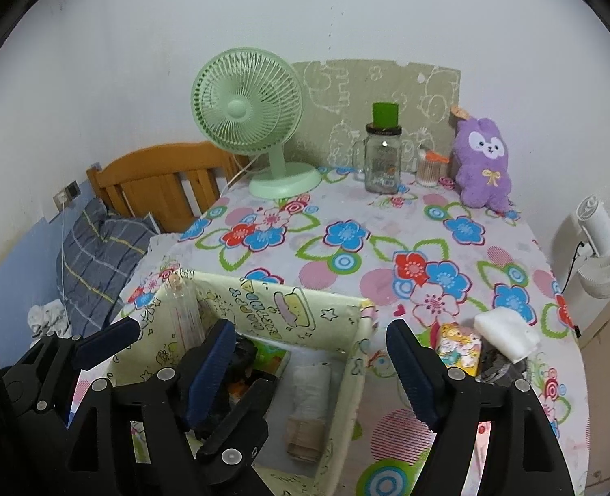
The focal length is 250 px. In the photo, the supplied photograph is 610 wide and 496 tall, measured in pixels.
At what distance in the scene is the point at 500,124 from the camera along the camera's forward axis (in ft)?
1.362

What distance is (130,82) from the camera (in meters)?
0.580

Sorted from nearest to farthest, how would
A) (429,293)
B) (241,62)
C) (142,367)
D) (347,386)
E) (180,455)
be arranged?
(180,455) → (347,386) → (142,367) → (429,293) → (241,62)

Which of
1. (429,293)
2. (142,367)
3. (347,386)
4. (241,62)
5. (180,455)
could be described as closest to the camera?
(180,455)

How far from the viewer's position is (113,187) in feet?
2.956

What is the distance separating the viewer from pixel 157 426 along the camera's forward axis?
1.89 inches

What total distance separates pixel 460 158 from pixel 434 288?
334 mm

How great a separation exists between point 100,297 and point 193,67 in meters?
0.814

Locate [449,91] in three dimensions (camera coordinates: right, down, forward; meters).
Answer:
(0.329, -0.367, 0.424)

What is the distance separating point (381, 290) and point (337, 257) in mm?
87

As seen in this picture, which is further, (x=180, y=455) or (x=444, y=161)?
(x=444, y=161)

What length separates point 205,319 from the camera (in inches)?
10.12

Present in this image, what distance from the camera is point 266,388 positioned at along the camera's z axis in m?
0.099

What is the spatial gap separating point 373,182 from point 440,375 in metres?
0.464

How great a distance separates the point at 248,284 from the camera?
0.694ft

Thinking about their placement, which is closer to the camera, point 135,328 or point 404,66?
point 135,328

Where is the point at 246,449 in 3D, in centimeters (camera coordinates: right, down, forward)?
(-2.1, 7.0, 6.5)

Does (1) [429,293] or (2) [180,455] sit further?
(1) [429,293]

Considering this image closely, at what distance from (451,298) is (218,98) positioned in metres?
0.483

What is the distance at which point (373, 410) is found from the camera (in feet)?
0.642

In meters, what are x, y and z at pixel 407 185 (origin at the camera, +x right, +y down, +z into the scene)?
(0.233, -0.146, 0.528)

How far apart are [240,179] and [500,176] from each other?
642mm

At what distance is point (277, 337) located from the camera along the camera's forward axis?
24.1 cm
